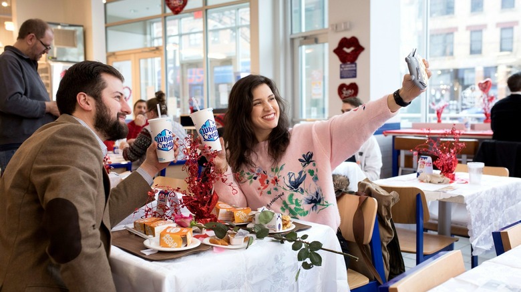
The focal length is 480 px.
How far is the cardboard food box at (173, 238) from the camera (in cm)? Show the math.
Edge pixels: (159, 237), (192, 237)
Actual span ≈ 10.4 cm
Span in the image = 192 - 159 = 33 px
Distance = focal length × actual span / span in the image = 480 × 10.4 / 33 = 151.3 cm
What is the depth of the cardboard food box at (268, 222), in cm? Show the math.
Edge pixels: (253, 219), (282, 219)
Actual span ≈ 10.0 cm
Span in the image = 282 - 253 = 29 px
Distance = focal length × actual span / span in the image = 480 × 10.0 / 29 = 165.5 cm
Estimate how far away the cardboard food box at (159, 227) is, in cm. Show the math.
Edge pixels: (144, 233), (176, 224)
Actual span ≈ 11.1 cm
Span in the image = √((176 - 144)² + (233 - 224)²) = 33 px
Distance = focal length × actual span / span in the image = 480 × 11.1 / 33 = 161.5 cm
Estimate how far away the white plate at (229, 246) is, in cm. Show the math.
Edge pixels: (201, 240), (255, 244)
Actual span ≈ 17.1 cm
Span in the image = √((255 - 201)² + (244 - 240)²) = 54 px
Distance = focal length × actual span / span in the image = 480 × 17.1 / 54 = 152.0 cm
